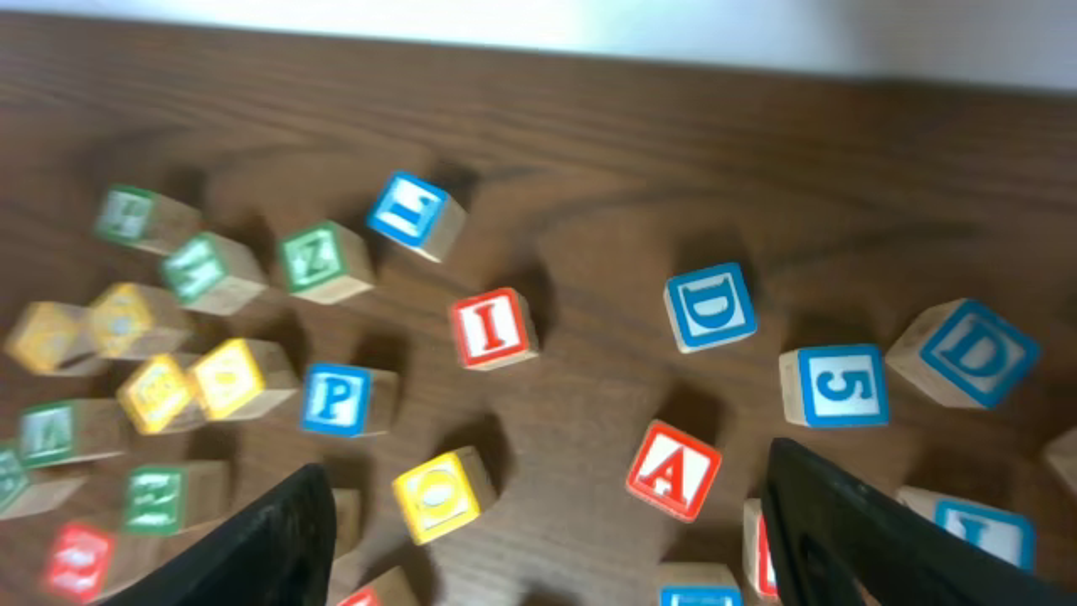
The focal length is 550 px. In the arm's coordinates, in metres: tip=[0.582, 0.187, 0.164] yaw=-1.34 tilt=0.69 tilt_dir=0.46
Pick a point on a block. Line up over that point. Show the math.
Block: pixel (963, 354)
Where the gripper would land: (598, 458)
Gap right in the image ≈ 0.140 m
Gap up in the image ≈ 0.040 m
Image right, in the arm's axes = (cos(yaw), sin(yaw)) = (cos(-1.34), sin(-1.34)) = (0.229, -0.973)
Image up, in the arm's axes = (-sin(yaw), cos(yaw)) = (0.973, 0.229)
Move = gap right · image right + gap up · image up = 0.140 · (0.229, -0.973) + 0.040 · (0.973, 0.229) = (0.071, -0.127) m
Goal = tip + move = (0.582, 0.187) + (0.071, -0.127) = (0.653, 0.060) m
Distance to move = √(0.071² + (-0.127)²) = 0.145 m
Lined up before the move (within 0.02 m)? 0.145 ≥ 0.02, so no
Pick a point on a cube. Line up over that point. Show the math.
Cube: pixel (709, 302)
Where the gripper would land: (598, 458)
Gap right in the image ≈ 0.049 m
Gap up in the image ≈ 0.064 m
Image right, in the arm's axes = (cos(yaw), sin(yaw)) = (cos(-1.34), sin(-1.34)) = (0.229, -0.973)
Image up, in the arm's axes = (-sin(yaw), cos(yaw)) = (0.973, 0.229)
Move = gap right · image right + gap up · image up = 0.049 · (0.229, -0.973) + 0.064 · (0.973, 0.229) = (0.073, -0.033) m
Goal = tip + move = (0.582, 0.187) + (0.073, -0.033) = (0.655, 0.154) m
Distance to move = √(0.073² + (-0.033)²) = 0.080 m
Lined up before the move (within 0.02 m)? 0.080 ≥ 0.02, so no
